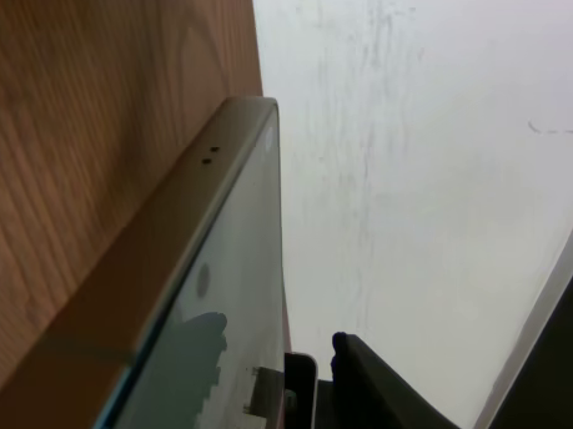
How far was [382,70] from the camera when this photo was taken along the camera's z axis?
0.41 m

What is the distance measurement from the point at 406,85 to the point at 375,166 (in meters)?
0.11

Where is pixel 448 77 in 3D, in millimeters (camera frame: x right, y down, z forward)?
(152, -128, 390)

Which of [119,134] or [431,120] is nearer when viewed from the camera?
[119,134]

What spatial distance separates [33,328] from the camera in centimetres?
31.8

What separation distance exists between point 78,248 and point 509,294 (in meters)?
0.49

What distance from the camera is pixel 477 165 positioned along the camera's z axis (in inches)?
16.88

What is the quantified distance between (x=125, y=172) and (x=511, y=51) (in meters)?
0.35

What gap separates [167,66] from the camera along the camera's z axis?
0.36 meters

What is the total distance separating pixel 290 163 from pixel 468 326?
337 millimetres

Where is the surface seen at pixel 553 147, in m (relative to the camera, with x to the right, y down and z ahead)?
(0.243, -0.061, 0.385)

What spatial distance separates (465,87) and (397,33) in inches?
3.20

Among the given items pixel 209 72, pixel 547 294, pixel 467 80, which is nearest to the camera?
pixel 467 80

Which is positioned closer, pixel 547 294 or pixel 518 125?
pixel 518 125

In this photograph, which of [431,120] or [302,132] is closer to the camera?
[431,120]

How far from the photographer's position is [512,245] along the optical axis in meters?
0.47

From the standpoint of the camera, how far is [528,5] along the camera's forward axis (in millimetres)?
329

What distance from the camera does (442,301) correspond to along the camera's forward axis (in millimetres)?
576

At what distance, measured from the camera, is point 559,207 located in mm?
418

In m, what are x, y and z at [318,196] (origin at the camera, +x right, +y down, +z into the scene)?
(0.043, -0.025, 0.563)

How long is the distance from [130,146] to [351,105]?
0.794 ft

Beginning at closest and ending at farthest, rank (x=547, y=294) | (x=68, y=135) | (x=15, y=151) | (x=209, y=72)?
(x=15, y=151) < (x=68, y=135) < (x=209, y=72) < (x=547, y=294)

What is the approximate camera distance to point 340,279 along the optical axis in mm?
652
